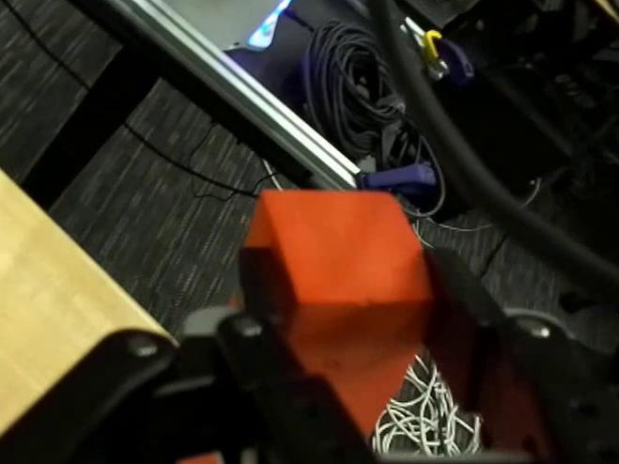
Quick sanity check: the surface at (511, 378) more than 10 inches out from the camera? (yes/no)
No
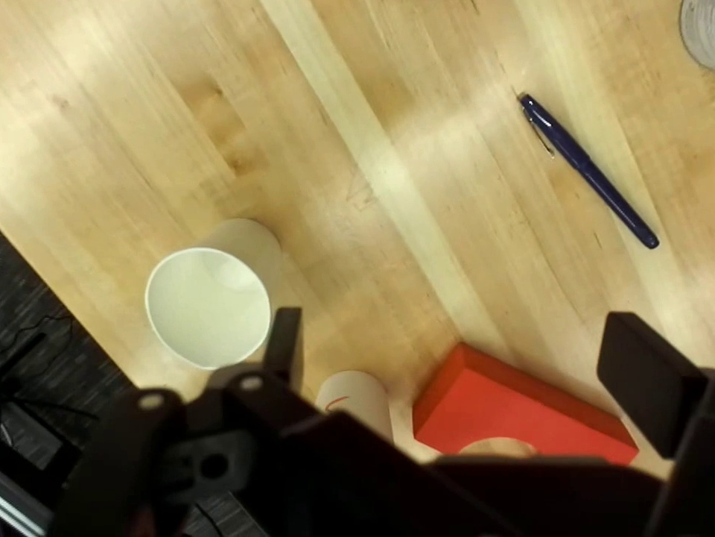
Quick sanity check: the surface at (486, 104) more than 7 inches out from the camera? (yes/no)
Yes
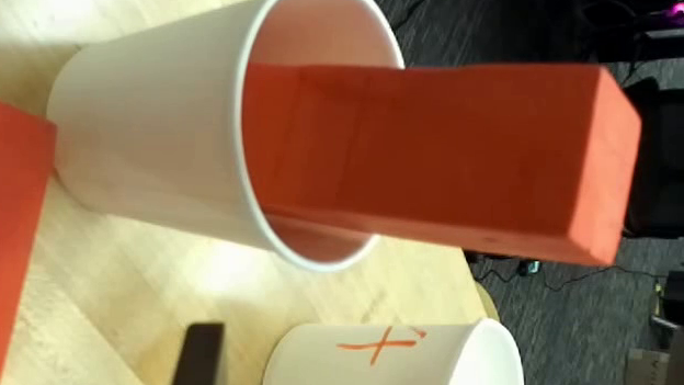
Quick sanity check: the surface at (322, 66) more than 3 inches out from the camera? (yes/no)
Yes
